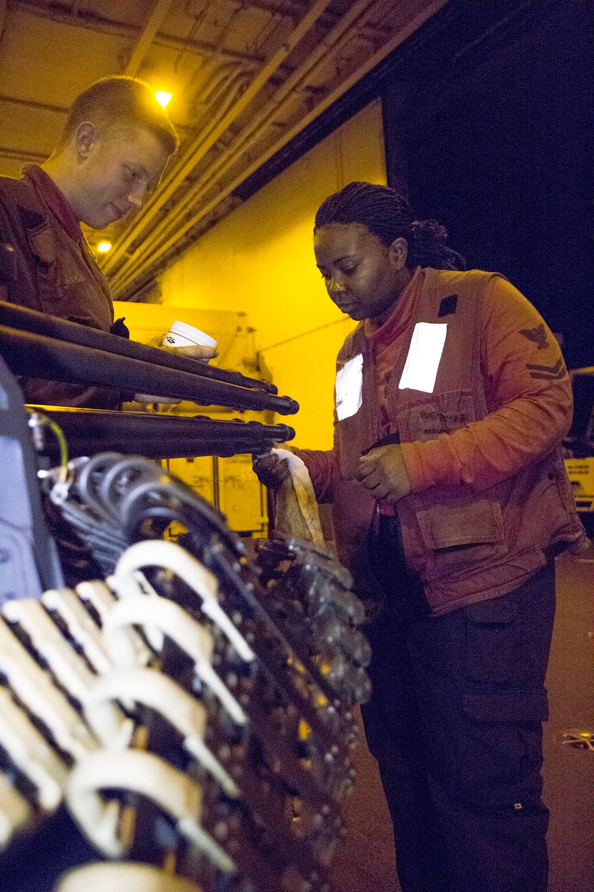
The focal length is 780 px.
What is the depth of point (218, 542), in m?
0.718
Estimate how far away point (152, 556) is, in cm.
68.6
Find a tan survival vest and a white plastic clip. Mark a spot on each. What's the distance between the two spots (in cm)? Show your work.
Tan survival vest: at (451, 515), depth ≈ 143.1 cm
White plastic clip: at (144, 783), depth ≈ 58.8 cm
Difference across the image ≈ 41.9 cm
Depth difference = 143.1 − 58.8 = 84.3 cm
Distance = √(difference across the image² + depth difference²) = √(41.9² + 84.3²) = 94.1 cm
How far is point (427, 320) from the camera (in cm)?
155.0
